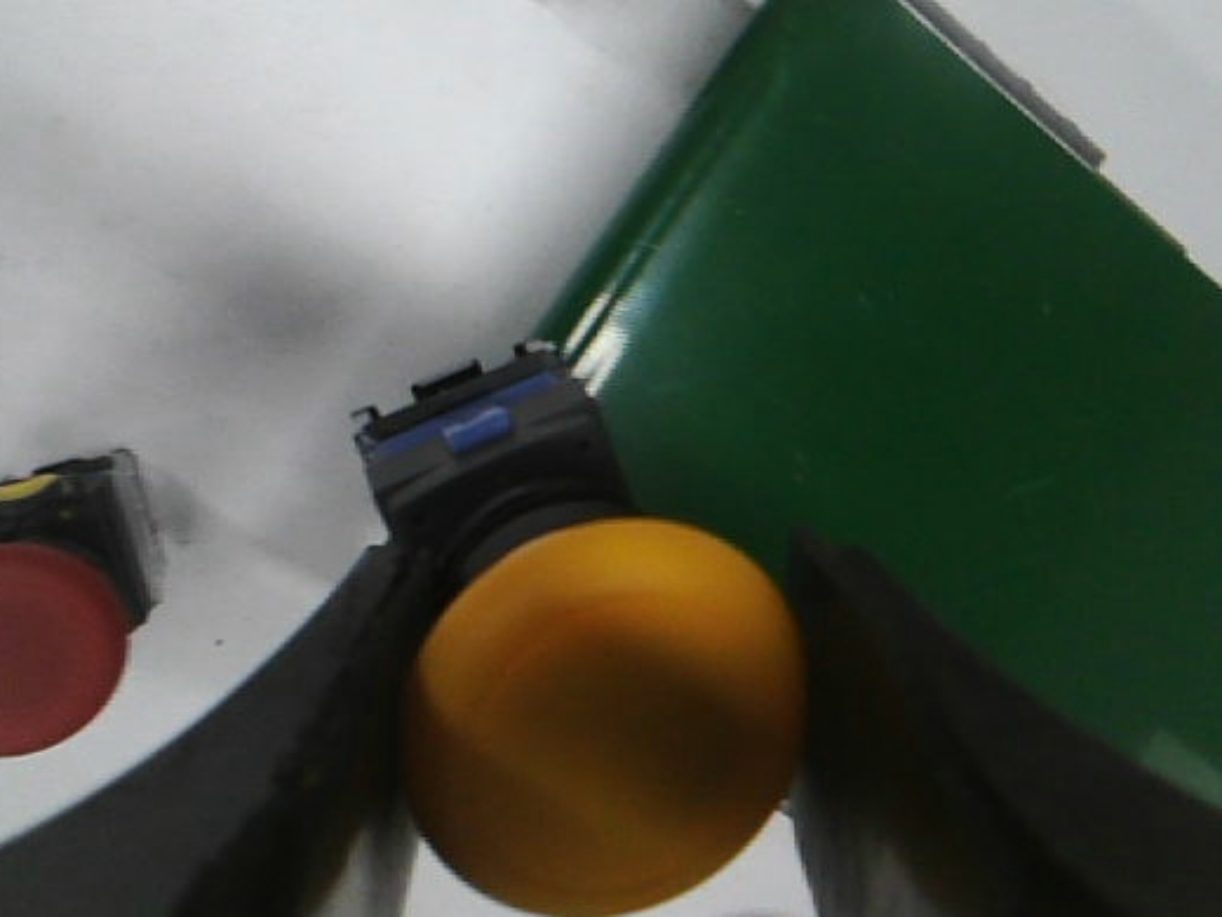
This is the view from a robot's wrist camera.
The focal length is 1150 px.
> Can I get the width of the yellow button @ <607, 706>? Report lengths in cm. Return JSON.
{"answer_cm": 3.8}
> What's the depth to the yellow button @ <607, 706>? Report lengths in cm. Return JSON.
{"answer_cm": 10.4}
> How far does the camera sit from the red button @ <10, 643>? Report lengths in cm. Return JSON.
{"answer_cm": 20.4}
